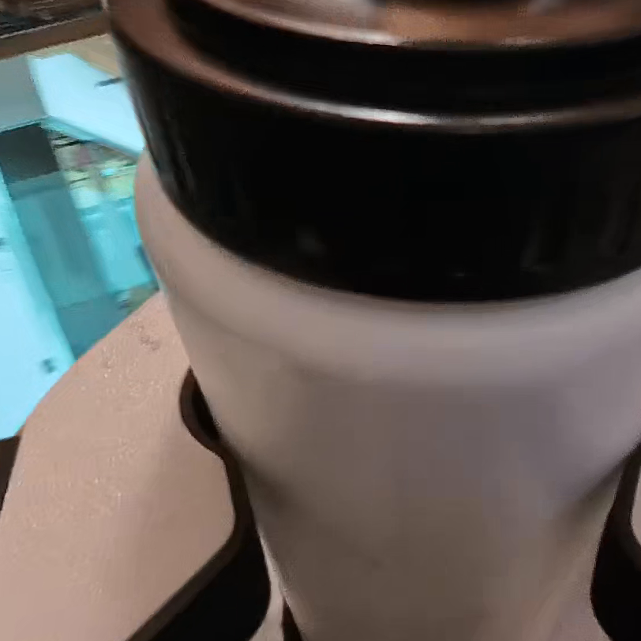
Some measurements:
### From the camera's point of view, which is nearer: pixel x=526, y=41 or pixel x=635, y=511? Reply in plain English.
Looks like pixel x=526, y=41.

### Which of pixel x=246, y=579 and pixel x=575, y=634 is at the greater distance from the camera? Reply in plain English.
That would be pixel x=575, y=634.

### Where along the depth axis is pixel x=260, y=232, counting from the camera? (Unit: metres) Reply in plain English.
That's 0.057 m.

